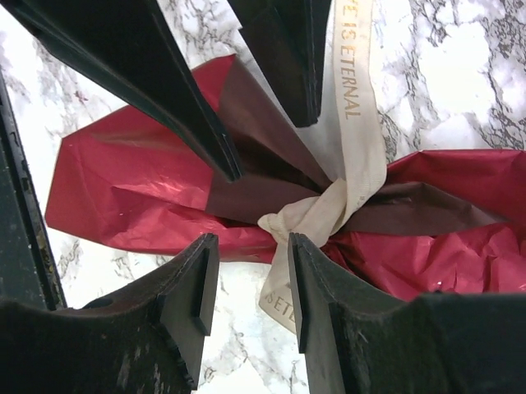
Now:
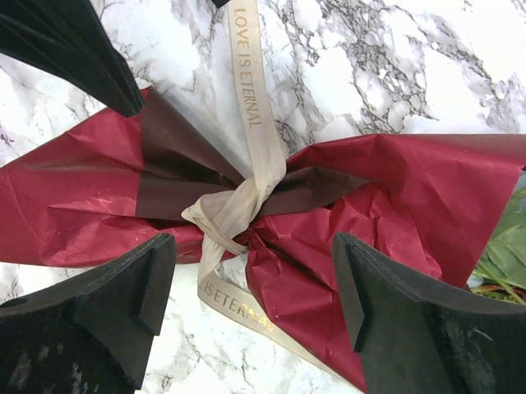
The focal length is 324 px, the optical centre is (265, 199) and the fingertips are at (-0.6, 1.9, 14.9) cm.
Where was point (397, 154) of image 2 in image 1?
out of view
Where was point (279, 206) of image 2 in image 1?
[370, 222]
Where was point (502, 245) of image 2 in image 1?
out of view
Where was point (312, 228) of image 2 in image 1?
[407, 256]
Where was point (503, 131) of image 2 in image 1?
out of view
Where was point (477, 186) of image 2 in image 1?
out of view
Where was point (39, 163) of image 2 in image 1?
[108, 134]
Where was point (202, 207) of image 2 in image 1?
[283, 220]
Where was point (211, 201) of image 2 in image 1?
[292, 212]
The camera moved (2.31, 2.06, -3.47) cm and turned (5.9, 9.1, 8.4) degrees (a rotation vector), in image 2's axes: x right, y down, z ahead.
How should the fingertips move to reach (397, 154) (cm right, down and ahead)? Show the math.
In image 1: out of view, so can't triangulate
Depth by eye ≈ 20.9 cm
Right of the camera = (x − centre x) × depth / focal length = (397 − 265) × 20.9 / 324 = 8.5 cm
Down from the camera = (y − centre y) × depth / focal length = (154 − 199) × 20.9 / 324 = -2.9 cm
From the fingertips = (right, down, depth) − fingertips = (8.5, -2.9, 20.9) − (-0.6, 1.9, 14.9) = (9.1, -4.8, 6.0) cm
Is that point where the fingertips would close? no
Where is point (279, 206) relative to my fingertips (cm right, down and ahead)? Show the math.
In image 1: (370, 222)
Lens distortion: small
Corrected for the turn = (370, 222) rotated by (-5.9, -9.1, -8.4) degrees = (321, 243)
Disparity in x = 321 − 279 = 42 px
Pixels from centre = 321 − 265 = 56 px
Depth = (focal length × move right − pixels from centre × move ahead) / disparity = (324 × 2.31 − 56 × (-3.47)) / 42 = (748.44 − (-194.32)) / 42 = 942.76 / 42 = 22.4 cm
Right of the camera = (x − centre x) × depth / focal length = (279 − 265) × 22.4 / 324 = 1.0 cm
Down from the camera = (y − centre y) × depth / focal length = (206 − 199) × 22.4 / 324 = 0.5 cm
From the fingertips = (right, down, depth) − fingertips = (1.0, 0.5, 22.4) − (-0.6, 1.9, 14.9) = (1.6, -1.4, 7.5) cm
Is that point where the fingertips would close? no
